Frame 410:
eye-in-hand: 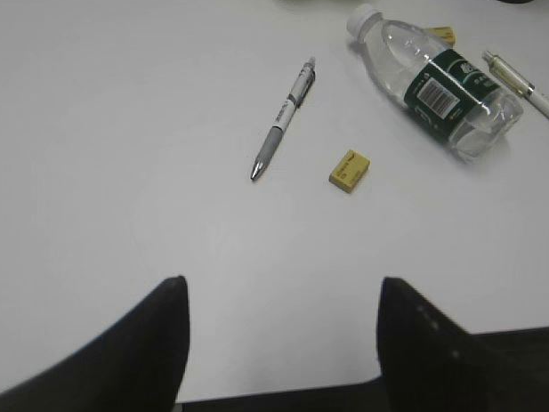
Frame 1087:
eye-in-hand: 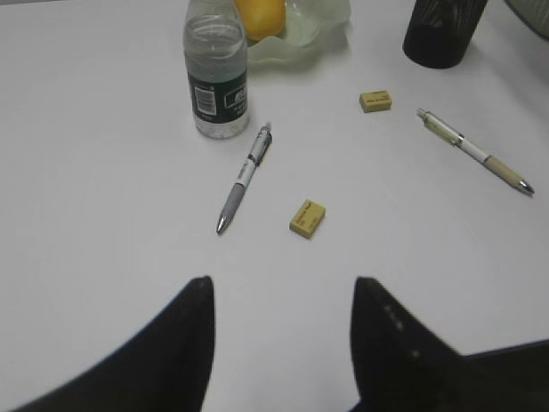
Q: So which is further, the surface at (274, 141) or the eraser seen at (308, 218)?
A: the surface at (274, 141)
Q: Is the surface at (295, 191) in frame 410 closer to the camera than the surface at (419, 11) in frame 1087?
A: yep
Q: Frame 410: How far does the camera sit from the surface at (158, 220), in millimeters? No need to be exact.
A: 358 mm
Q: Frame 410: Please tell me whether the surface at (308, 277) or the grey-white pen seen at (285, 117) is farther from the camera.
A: the grey-white pen seen at (285, 117)
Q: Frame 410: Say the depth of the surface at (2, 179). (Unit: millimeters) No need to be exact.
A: 372 mm
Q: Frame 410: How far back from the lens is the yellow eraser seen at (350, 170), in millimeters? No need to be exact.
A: 369 mm
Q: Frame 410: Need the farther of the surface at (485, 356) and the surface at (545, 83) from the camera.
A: the surface at (545, 83)
